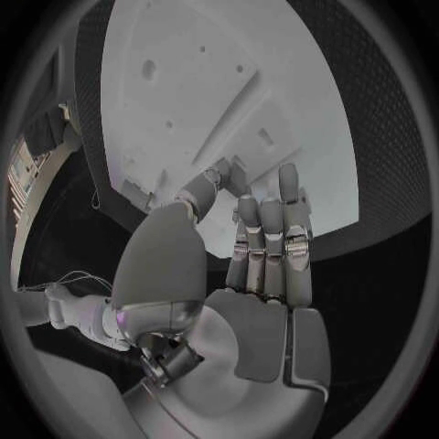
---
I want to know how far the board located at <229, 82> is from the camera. 0.075 m.
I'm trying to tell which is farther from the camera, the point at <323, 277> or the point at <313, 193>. The point at <323, 277>.
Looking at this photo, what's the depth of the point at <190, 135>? 0.118 m.
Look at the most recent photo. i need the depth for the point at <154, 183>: 0.183 m.
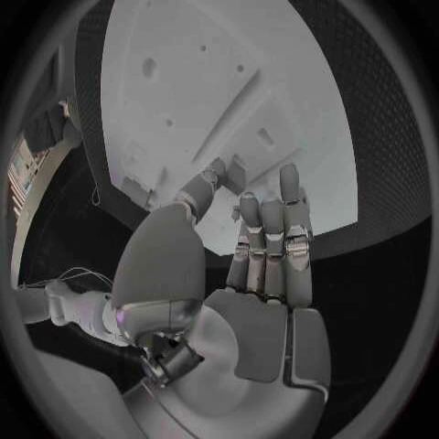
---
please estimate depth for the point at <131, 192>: 0.195 m.
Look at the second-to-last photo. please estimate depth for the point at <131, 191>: 0.194 m.
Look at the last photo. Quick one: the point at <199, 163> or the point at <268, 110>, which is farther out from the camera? The point at <199, 163>.
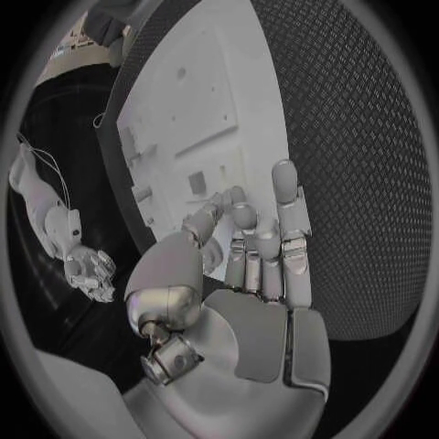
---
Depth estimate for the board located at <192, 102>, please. 0.126 m.
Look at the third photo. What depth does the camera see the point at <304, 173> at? 0.115 m.
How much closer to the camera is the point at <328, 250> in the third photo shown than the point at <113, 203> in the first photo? 0.209 m.
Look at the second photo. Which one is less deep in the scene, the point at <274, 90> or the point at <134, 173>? The point at <274, 90>.
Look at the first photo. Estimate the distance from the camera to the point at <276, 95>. 0.079 m.
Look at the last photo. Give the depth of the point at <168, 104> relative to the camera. 0.143 m.
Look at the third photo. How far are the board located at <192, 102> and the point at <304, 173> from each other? 0.146 m.
